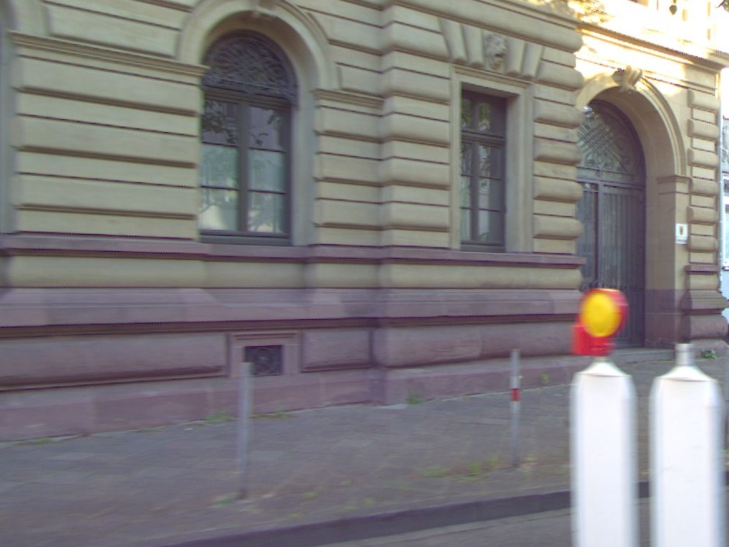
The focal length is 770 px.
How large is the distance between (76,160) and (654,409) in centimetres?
666

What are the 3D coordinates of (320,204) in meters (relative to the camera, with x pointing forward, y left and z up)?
(9.43, 0.50, 0.79)

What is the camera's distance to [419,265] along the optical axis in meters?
9.66

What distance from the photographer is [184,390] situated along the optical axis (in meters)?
8.40

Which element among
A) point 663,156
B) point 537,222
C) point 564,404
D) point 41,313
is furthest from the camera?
point 663,156

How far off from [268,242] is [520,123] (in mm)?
3895

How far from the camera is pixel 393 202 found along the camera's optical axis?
9543 millimetres

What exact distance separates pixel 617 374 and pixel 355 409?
453 cm

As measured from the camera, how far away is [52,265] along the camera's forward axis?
26.3ft

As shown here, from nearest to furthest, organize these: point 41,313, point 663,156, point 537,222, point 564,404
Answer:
point 41,313 < point 564,404 < point 537,222 < point 663,156

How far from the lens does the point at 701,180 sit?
45.6 feet

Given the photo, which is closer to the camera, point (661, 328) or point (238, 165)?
point (238, 165)

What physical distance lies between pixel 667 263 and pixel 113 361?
10.1 meters

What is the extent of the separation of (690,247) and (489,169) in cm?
512

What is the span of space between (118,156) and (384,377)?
12.1ft

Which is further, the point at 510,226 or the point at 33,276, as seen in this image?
the point at 510,226

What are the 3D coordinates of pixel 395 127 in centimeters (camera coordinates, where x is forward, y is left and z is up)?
(953, -39, 173)

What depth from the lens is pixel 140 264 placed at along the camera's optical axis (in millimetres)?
8393

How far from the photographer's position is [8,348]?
7.73 metres

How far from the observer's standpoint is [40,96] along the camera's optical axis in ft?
26.4

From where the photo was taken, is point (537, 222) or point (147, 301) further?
point (537, 222)

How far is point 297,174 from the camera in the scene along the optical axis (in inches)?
382

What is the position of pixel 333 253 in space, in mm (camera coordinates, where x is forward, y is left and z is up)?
(9365, 336, 231)
